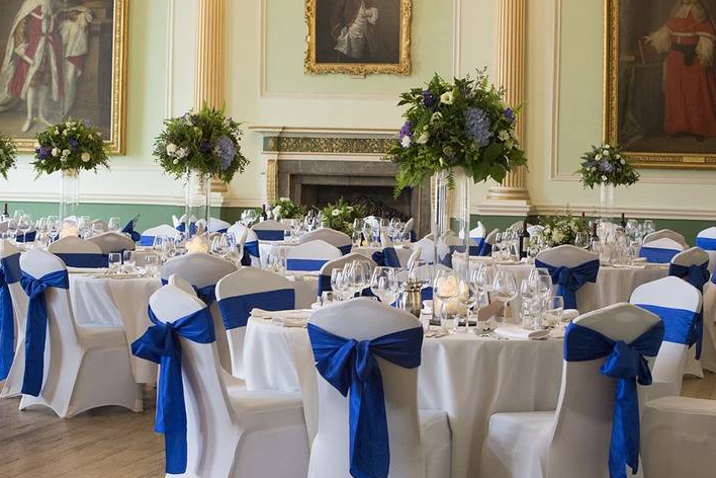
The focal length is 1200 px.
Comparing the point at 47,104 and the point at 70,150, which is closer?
the point at 70,150

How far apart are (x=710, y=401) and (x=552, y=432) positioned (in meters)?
1.05

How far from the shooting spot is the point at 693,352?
28.8 feet

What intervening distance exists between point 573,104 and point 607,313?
32.6ft

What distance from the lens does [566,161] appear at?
14.0m

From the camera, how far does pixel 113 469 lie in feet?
18.5

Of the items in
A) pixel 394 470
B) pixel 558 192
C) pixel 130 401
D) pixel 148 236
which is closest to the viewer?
pixel 394 470

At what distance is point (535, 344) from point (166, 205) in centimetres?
1015

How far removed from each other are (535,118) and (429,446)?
9.86 m

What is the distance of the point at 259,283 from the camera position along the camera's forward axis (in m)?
6.09

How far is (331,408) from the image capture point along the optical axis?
14.4 ft

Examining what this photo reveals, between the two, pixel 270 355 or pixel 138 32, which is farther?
pixel 138 32

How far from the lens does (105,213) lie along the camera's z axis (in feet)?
47.5

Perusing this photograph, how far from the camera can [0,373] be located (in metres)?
7.20

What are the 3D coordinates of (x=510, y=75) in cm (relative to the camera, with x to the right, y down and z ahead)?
(173, -186, 1376)

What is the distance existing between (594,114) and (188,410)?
995 cm

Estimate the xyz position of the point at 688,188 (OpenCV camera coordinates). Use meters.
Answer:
(3.73, -0.57, 13.74)

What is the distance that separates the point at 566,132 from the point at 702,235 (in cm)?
295

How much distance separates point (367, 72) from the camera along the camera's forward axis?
14.0 meters

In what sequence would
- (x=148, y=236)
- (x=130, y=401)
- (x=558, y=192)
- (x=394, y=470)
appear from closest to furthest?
(x=394, y=470) < (x=130, y=401) < (x=148, y=236) < (x=558, y=192)

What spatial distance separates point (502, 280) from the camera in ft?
17.3

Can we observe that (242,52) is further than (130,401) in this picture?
Yes

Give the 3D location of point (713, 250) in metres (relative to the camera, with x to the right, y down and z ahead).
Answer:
(3.25, 0.11, 11.11)
